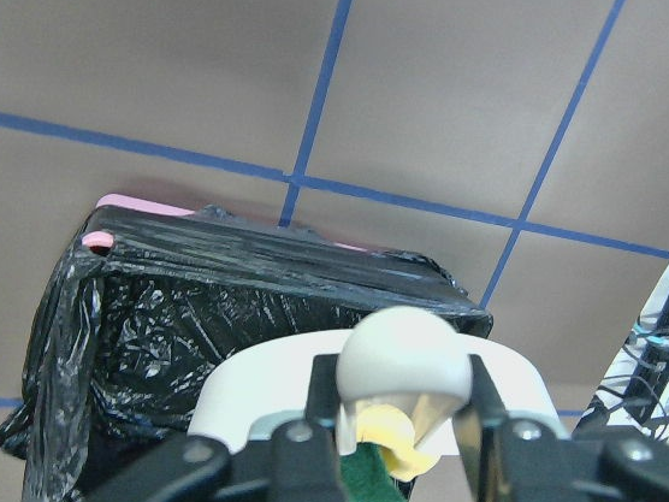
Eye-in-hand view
is the black bag @ 205,319 further away than 60 cm from cam

No

If I drew a straight line from the black bag @ 205,319 to pixel 490,145, how long would it be? Round it.

29 cm

Compared with pixel 307,293, is pixel 184,494 closer to the camera?

Yes

